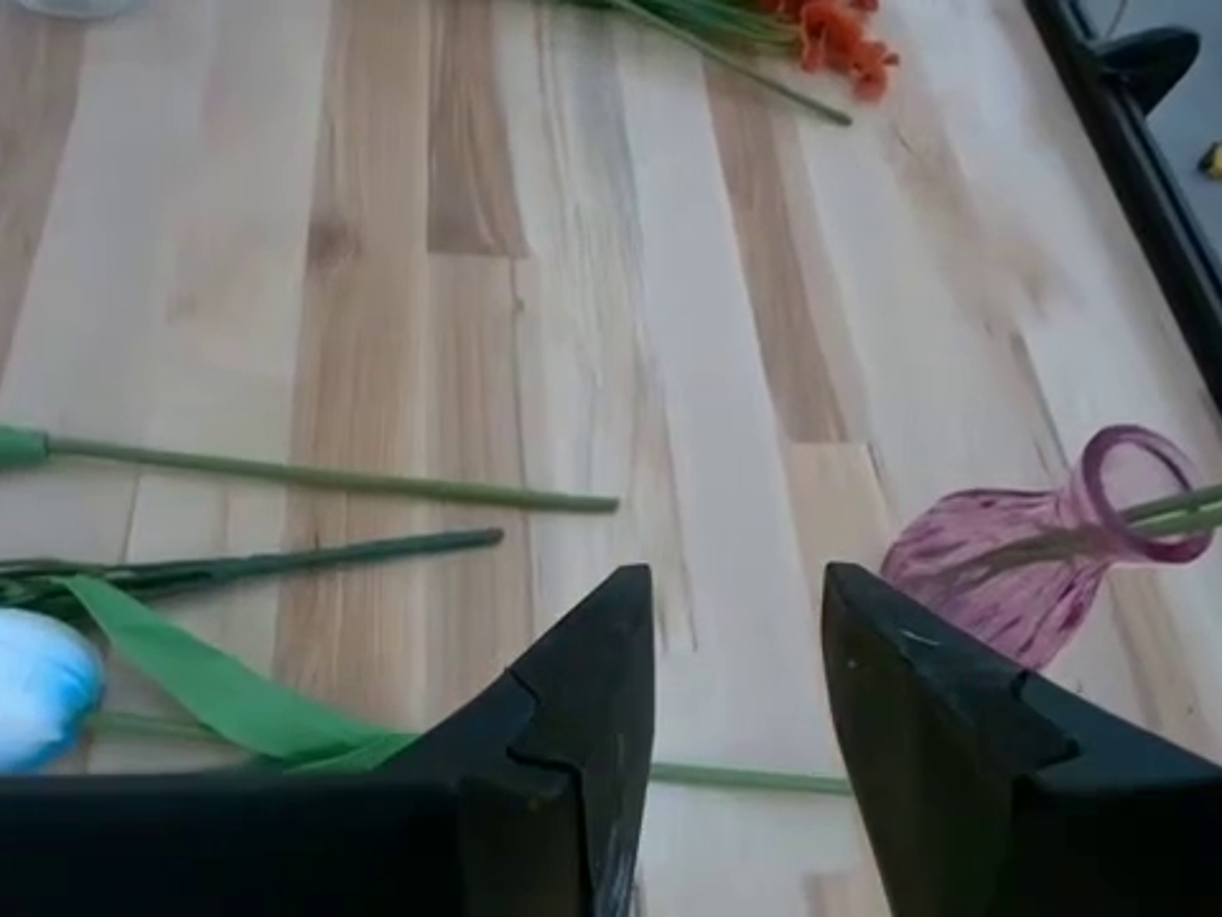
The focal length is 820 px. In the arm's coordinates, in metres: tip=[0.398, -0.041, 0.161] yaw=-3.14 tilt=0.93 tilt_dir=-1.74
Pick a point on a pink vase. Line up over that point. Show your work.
Pink vase: pixel (1032, 561)
Where the gripper would land: (574, 799)
Error right in the picture ≈ 0.114 m
Error up in the picture ≈ 0.055 m
Picture right, in the arm's axes = (cos(yaw), sin(yaw)) = (cos(-3.14), sin(-3.14)) = (-1.000, -0.002)
Picture up, in the arm's axes = (-sin(yaw), cos(yaw)) = (0.002, -1.000)
Move = error right × picture right + error up × picture up = 0.114 × (-1.000, -0.002) + 0.055 × (0.002, -1.000) = (-0.114, -0.055) m
Goal = tip + move = (0.398, -0.041) + (-0.114, -0.055) = (0.284, -0.096) m
Distance to move = √((-0.114)² + (-0.055)²) = 0.127 m
Already lined up (within 0.02 m)? 0.127 ≥ 0.02, so no
